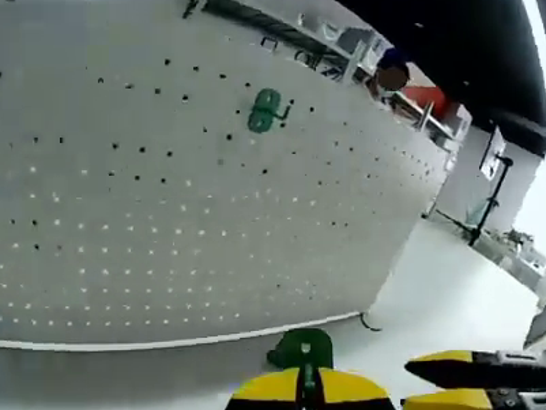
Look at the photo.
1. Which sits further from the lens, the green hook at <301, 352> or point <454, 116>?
point <454, 116>
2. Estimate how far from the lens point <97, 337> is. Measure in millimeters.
approximately 284 millimeters
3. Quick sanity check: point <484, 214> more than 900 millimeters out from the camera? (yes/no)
yes
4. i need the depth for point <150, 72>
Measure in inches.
approximately 8.2 inches
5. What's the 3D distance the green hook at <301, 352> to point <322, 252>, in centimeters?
approximately 29.3 centimeters
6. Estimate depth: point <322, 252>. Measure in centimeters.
approximately 40.6 centimeters
